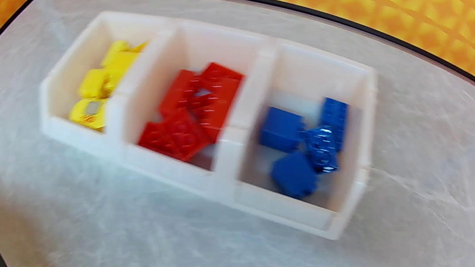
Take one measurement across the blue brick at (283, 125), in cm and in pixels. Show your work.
Physical size ≈ 4.2 cm
Edges: (276, 149), (288, 112)
Size in the image = √((288 - 276)² + (149 - 112)²) = 39 px
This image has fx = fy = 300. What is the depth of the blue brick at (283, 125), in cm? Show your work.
Depth = focal length · physical size / size in the image = 300 · 4.2 / 39 = 32.3 cm
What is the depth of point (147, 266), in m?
0.277
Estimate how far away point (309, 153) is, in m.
0.295
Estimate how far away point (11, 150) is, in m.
0.356
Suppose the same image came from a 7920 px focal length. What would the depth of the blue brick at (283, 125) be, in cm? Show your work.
Depth = focal length · physical size / size in the image = 7920 · 4.2 / 39 = 852.9 cm
